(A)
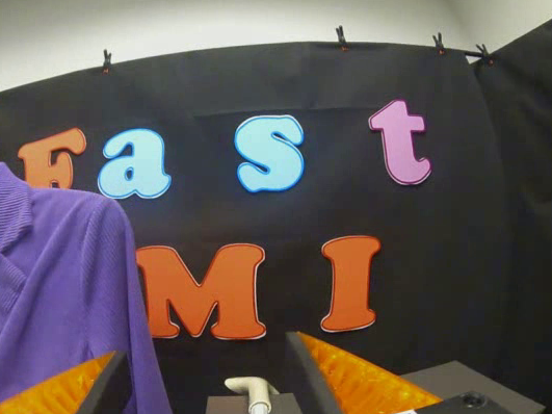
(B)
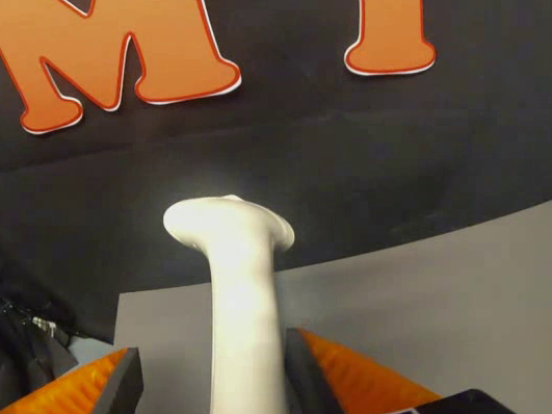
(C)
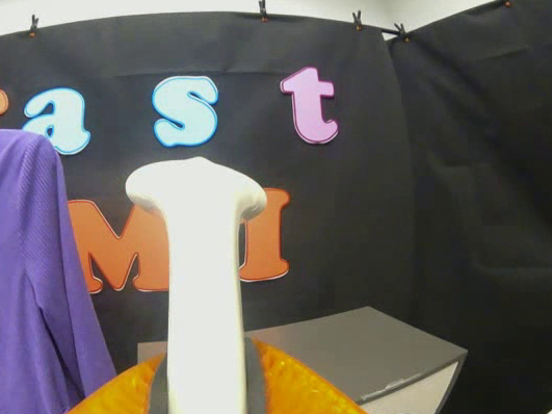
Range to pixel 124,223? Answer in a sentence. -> It's about 0.889 m away.
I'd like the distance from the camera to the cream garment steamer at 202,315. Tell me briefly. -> Depth: 0.116 m.
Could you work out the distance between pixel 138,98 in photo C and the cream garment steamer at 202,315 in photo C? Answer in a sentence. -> I'd say 0.953 m.
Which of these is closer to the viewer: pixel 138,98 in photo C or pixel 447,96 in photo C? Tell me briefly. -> Pixel 138,98 in photo C, by the look of it.
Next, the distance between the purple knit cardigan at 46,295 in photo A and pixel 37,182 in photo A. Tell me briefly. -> About 0.847 m.
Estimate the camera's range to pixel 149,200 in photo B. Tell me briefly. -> Somewhere near 0.610 m.
